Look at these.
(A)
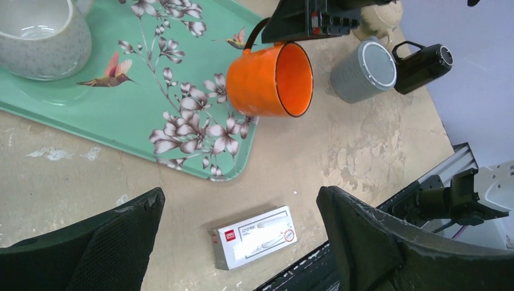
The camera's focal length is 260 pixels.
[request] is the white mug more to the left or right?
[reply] left
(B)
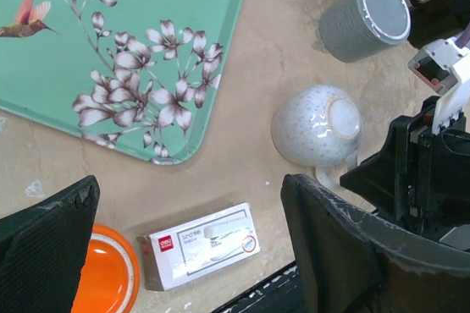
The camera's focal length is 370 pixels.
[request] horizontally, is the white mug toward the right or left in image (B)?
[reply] right
